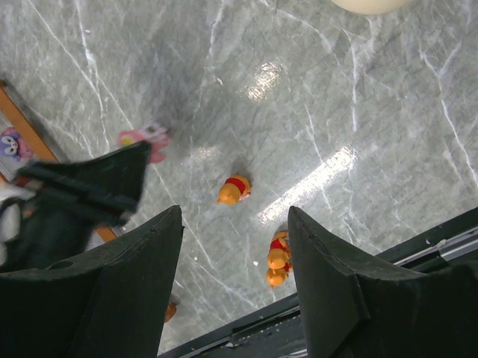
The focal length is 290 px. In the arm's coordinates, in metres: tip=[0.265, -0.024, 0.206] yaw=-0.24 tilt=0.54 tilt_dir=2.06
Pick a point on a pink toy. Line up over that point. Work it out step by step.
Pink toy: pixel (153, 133)
Where the gripper would land: (310, 115)
Offset right in the picture ≈ -0.170 m
Offset up in the picture ≈ -0.027 m
Picture right, in the arm's axes = (cos(yaw), sin(yaw)) = (cos(-0.24), sin(-0.24)) = (0.971, -0.238)
Picture up, in the arm's axes = (-sin(yaw), cos(yaw)) = (0.238, 0.971)
Move = offset right × picture right + offset up × picture up = -0.170 × (0.971, -0.238) + (-0.027) × (0.238, 0.971) = (-0.171, 0.014) m
New position = tip + move = (0.265, -0.024) + (-0.171, 0.014) = (0.094, -0.010) m
Length of the move = √((-0.171)² + 0.014²) = 0.172 m
Lined up before the move (within 0.02 m)? 0.172 ≥ 0.02, so no
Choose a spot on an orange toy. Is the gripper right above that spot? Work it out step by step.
Orange toy: pixel (234, 190)
Where the gripper would land: (310, 115)
Offset right in the picture ≈ -0.073 m
Offset up in the picture ≈ -0.089 m
Picture right, in the arm's axes = (cos(yaw), sin(yaw)) = (cos(-0.24), sin(-0.24)) = (0.971, -0.238)
Picture up, in the arm's axes = (-sin(yaw), cos(yaw)) = (0.238, 0.971)
Move = offset right × picture right + offset up × picture up = -0.073 × (0.971, -0.238) + (-0.089) × (0.238, 0.971) = (-0.092, -0.069) m
New position = tip + move = (0.265, -0.024) + (-0.092, -0.069) = (0.173, -0.093) m
Length of the move = √((-0.092)² + (-0.069)²) = 0.115 m
Lined up (within 0.02 m)? 0.115 ≥ 0.02, so no
